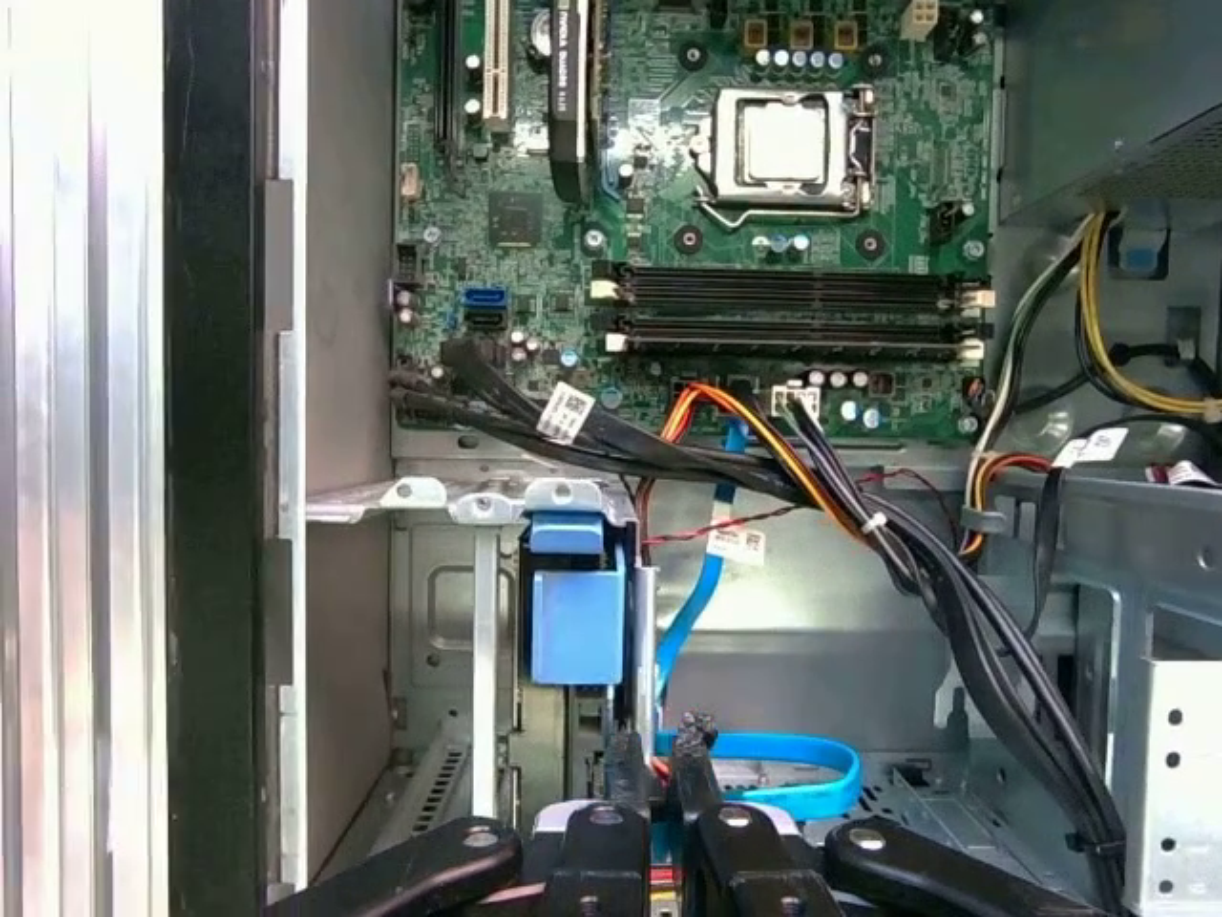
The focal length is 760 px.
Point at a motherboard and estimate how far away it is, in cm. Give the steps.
Pixel: (655, 195)
Opposite edges: (395, 210), (989, 222)
Size in the image = √((989 - 395)² + (222 - 210)²) = 594 px
True size ≈ 24.4 cm
Distance from the camera = focal length × true size / size in the image = 760 × 24.4 / 594 = 31.2 cm
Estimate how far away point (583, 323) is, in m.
0.308
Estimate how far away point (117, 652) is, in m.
0.334
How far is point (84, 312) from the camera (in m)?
0.326
